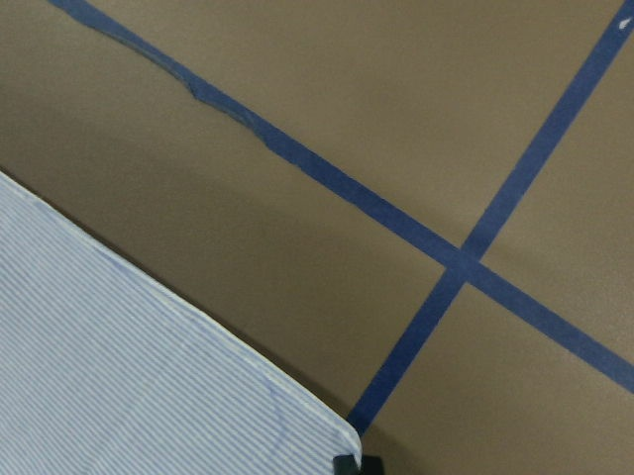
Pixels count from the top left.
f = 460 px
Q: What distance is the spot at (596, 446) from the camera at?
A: Roughly 19.7 cm.
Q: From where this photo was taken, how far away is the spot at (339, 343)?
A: 20.3 cm.
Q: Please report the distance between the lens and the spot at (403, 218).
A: The camera is 20.4 cm from the spot at (403, 218).
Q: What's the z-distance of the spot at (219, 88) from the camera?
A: Close to 21.0 cm.
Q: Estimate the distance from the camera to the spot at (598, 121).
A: Its depth is about 20.2 cm.
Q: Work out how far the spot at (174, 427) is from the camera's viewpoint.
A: About 19.5 cm from the camera.
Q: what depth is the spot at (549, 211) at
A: It's roughly 20.2 cm from the lens.
